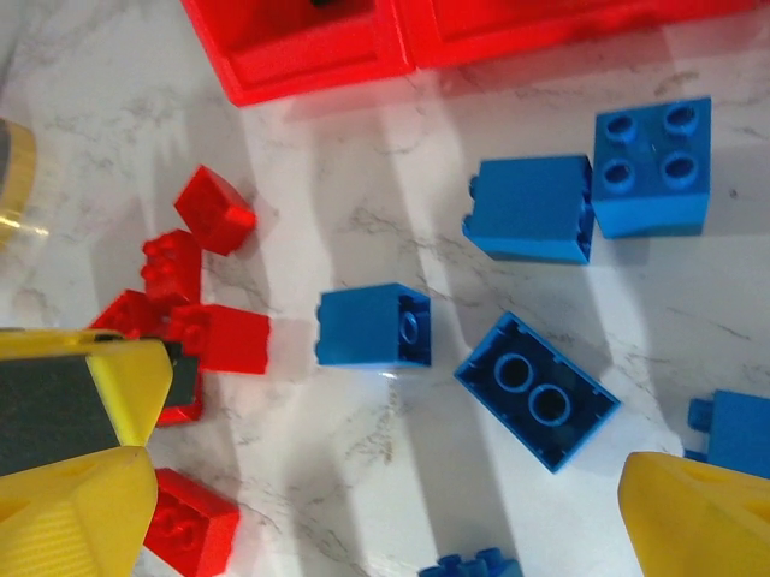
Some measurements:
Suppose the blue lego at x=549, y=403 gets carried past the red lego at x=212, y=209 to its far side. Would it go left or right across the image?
left
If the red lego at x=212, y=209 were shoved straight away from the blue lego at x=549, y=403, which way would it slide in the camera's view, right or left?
left
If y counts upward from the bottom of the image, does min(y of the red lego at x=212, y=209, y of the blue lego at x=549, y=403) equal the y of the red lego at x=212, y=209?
no
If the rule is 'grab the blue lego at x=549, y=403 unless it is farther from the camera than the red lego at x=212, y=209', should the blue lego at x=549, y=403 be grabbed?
yes
